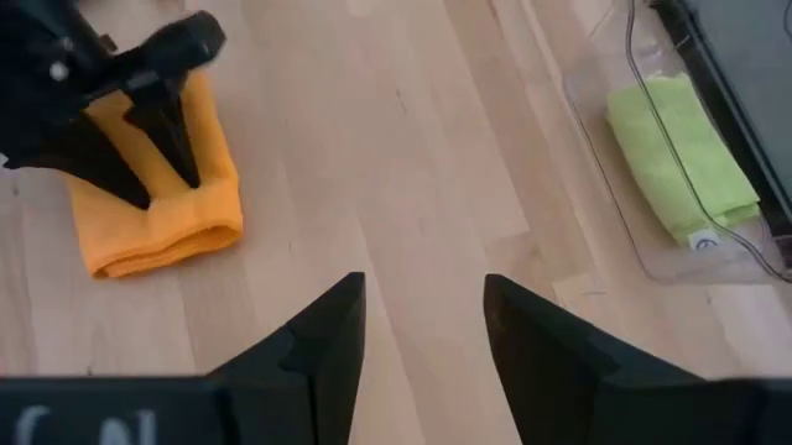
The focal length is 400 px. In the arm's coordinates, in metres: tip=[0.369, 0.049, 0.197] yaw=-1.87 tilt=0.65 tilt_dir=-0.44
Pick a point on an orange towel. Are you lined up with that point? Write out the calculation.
Orange towel: at (136, 240)
Where the gripper would land if lowered vertically: (381, 324)
Gap right in the image ≈ -0.170 m
Gap up in the image ≈ 0.052 m
Image right, in the arm's axes = (cos(yaw), sin(yaw)) = (cos(-1.87), sin(-1.87)) = (-0.295, -0.956)
Image up, in the arm's axes = (-sin(yaw), cos(yaw)) = (0.956, -0.295)
Move = gap right · image right + gap up · image up = -0.170 · (-0.295, -0.956) + 0.052 · (0.956, -0.295) = (0.100, 0.147) m
Goal = tip + move = (0.369, 0.049) + (0.100, 0.147) = (0.469, 0.196) m
Length of the move = √(0.100² + 0.147²) = 0.178 m
Lined up (within 0.02 m)? 0.178 ≥ 0.02, so no
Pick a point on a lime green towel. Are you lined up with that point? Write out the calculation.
Lime green towel: at (719, 179)
Where the gripper would land if lowered vertically: (381, 324)
Gap right in the image ≈ 0.273 m
Gap up in the image ≈ 0.113 m
Image right, in the arm's axes = (cos(yaw), sin(yaw)) = (cos(-1.87), sin(-1.87)) = (-0.295, -0.956)
Image up, in the arm's axes = (-sin(yaw), cos(yaw)) = (0.956, -0.295)
Move = gap right · image right + gap up · image up = 0.273 · (-0.295, -0.956) + 0.113 · (0.956, -0.295) = (0.027, -0.294) m
Goal = tip + move = (0.369, 0.049) + (0.027, -0.294) = (0.396, -0.245) m
Length of the move = √(0.027² + (-0.294)²) = 0.295 m
Lined up (within 0.02 m)? 0.295 ≥ 0.02, so no
